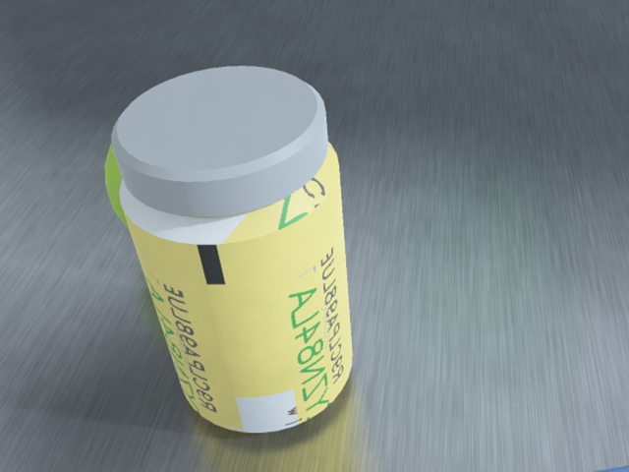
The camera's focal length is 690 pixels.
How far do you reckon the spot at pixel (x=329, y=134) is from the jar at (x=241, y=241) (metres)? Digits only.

0.214

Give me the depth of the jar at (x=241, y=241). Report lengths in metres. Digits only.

0.176

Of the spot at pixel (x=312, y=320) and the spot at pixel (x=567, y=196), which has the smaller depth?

spot at pixel (x=312, y=320)

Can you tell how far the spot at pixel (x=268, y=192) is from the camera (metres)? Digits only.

0.173

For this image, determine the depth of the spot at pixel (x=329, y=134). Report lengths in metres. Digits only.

0.380

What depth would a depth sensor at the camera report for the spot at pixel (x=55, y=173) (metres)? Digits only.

0.373

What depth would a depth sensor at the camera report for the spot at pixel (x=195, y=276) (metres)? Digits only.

0.185

